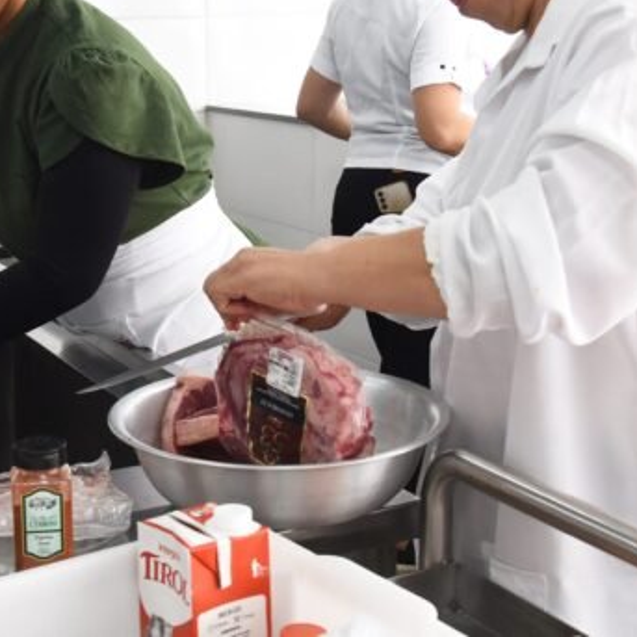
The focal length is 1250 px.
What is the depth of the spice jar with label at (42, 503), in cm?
102.2
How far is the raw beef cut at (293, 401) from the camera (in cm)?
111.5
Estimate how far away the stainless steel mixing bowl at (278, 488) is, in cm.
102.8
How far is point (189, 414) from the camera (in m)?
1.20
